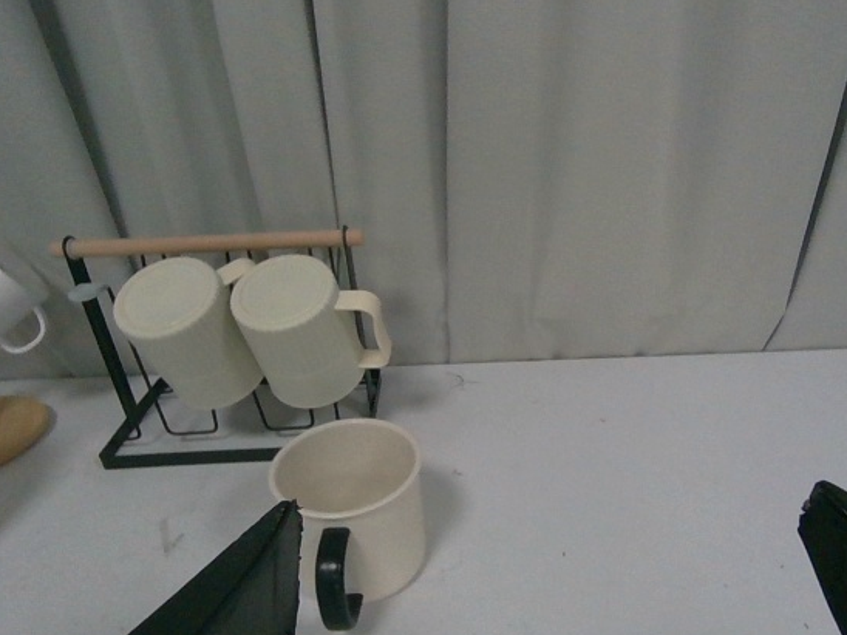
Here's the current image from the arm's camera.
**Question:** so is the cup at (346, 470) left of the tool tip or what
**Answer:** Yes.

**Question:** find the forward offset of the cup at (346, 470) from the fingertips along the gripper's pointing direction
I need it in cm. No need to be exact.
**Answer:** Approximately 27 centimetres.

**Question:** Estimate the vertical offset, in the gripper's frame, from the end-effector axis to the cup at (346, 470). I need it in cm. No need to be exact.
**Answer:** 22 centimetres down.

